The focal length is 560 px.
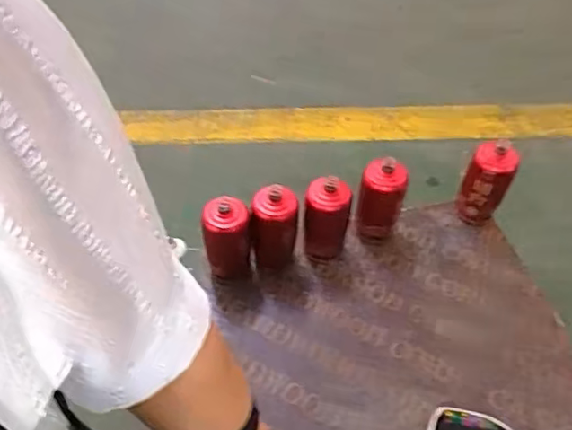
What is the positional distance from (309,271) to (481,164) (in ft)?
1.180

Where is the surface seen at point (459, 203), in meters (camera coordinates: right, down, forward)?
(0.322, -0.022, 1.053)

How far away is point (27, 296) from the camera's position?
0.173 m

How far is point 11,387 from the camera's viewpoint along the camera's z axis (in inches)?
6.77

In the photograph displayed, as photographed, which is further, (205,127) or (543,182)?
(205,127)

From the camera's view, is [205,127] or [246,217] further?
[205,127]

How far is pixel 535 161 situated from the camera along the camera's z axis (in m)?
1.258

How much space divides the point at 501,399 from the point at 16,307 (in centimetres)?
87.5

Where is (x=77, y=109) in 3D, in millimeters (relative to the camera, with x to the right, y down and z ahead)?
(-70, -36, 187)

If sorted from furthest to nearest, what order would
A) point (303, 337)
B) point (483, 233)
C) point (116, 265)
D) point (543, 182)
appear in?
1. point (543, 182)
2. point (483, 233)
3. point (303, 337)
4. point (116, 265)

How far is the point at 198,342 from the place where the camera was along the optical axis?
0.309 m

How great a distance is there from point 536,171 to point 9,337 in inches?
49.41

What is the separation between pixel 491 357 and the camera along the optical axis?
93.0 centimetres

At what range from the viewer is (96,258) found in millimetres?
215

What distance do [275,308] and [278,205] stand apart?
0.186m

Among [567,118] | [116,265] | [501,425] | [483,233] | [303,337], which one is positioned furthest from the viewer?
[567,118]

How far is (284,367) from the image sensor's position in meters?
0.911

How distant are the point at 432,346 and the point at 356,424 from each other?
187 millimetres

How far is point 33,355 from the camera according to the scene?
17.9cm

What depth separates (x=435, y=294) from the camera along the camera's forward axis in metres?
0.996

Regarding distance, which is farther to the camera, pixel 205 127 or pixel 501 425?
pixel 205 127

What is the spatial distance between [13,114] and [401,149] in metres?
1.176

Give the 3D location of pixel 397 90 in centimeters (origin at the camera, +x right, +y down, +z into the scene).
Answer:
(33.2, -37.3, 168.8)
